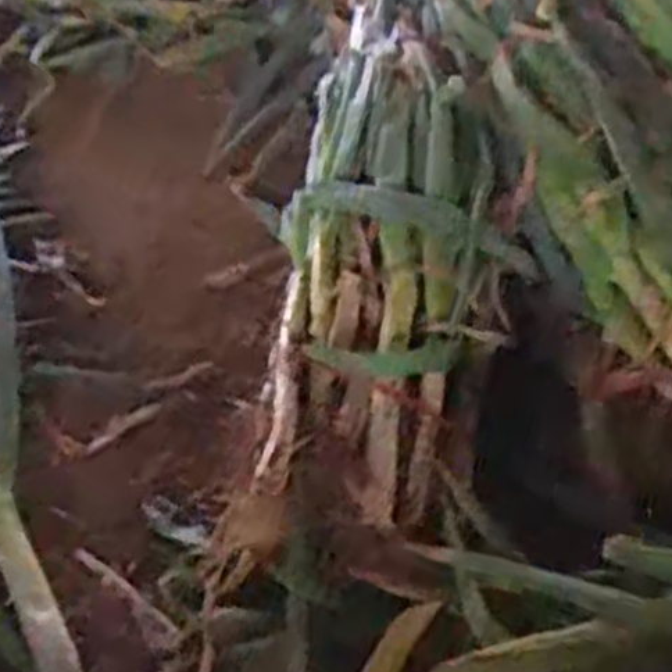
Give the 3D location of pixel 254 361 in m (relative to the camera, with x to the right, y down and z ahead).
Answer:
(-0.078, 0.025, 1.058)

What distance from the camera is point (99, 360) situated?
1084mm

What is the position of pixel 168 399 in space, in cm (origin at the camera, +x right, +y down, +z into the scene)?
(-15.8, 6.0, 104.1)

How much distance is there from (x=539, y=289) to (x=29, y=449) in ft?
1.590

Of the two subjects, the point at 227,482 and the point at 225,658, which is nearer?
the point at 225,658

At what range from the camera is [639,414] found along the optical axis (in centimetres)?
92.6

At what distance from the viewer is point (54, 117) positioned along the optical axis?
1.457 m

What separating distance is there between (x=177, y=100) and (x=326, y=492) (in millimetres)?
734

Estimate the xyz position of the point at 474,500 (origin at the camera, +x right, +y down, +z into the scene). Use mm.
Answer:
(109, 130, 853)

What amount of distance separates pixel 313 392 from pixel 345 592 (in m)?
0.174

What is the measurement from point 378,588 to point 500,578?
0.098m

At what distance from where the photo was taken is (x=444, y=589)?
0.800m

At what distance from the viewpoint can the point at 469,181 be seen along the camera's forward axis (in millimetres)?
1056

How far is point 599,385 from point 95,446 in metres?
0.457

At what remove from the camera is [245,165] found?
1.352 metres

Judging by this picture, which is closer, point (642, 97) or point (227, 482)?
point (227, 482)

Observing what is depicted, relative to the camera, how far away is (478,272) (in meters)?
0.997

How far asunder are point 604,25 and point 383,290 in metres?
0.401

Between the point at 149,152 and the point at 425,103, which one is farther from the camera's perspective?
the point at 149,152

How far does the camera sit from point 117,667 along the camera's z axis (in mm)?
820

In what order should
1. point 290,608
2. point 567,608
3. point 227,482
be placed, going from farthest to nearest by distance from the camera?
point 227,482 → point 290,608 → point 567,608

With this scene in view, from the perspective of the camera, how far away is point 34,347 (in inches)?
42.93

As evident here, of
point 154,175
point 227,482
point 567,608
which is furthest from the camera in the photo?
point 154,175
